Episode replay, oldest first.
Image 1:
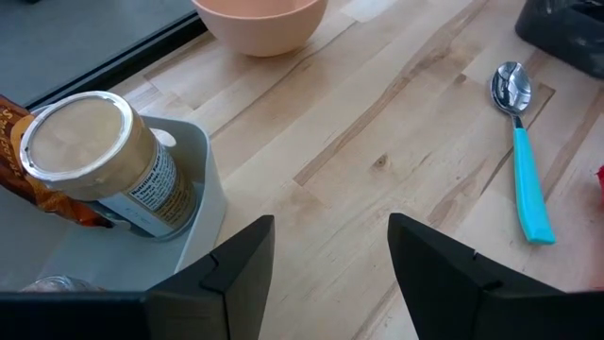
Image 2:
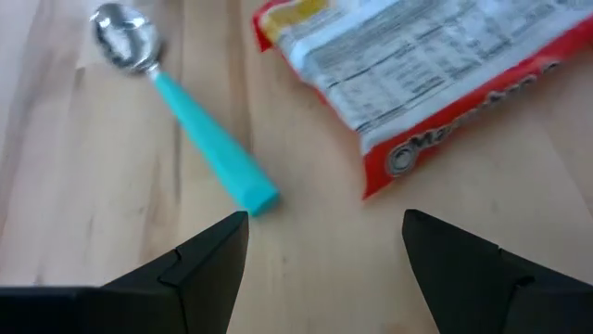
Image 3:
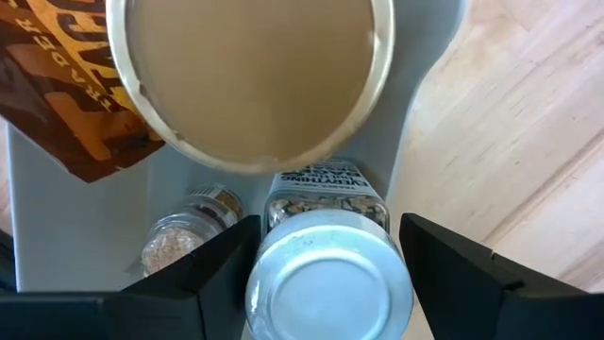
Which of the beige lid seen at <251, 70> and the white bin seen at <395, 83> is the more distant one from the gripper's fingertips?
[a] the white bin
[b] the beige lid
[a] the white bin
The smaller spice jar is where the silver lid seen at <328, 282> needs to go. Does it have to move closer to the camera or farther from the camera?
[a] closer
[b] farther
[b] farther
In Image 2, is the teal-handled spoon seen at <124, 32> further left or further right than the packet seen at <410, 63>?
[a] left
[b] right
[a] left
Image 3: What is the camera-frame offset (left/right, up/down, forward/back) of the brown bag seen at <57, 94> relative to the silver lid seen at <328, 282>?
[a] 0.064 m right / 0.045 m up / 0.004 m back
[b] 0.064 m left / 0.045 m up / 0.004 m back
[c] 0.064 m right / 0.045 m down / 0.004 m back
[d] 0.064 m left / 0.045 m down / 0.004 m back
[b] 0.064 m left / 0.045 m up / 0.004 m back
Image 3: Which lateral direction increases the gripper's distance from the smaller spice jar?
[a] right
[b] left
[a] right
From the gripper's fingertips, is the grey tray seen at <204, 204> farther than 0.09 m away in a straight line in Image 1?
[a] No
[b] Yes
[b] Yes
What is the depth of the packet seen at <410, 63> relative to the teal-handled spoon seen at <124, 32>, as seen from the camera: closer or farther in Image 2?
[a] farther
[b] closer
[b] closer
